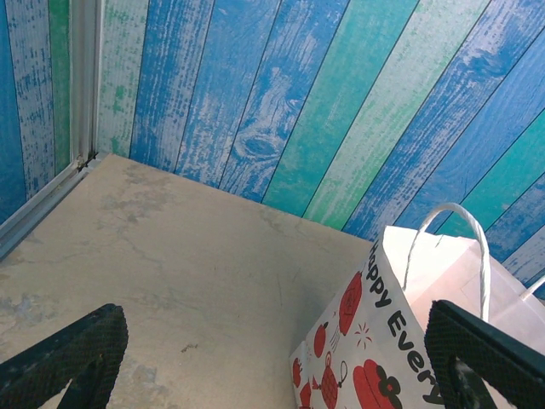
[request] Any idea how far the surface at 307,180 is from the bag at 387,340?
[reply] ~45.7 centimetres.
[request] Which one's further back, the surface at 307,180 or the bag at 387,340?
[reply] The surface at 307,180.
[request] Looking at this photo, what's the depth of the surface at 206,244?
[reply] ~55.7 centimetres.
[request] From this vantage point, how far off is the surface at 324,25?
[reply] ~51.3 centimetres.
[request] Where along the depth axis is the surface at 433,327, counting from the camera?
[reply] ~9.2 centimetres.
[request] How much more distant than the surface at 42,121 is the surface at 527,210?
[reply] ~16.5 centimetres.
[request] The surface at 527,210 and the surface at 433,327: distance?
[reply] ~75.6 centimetres.
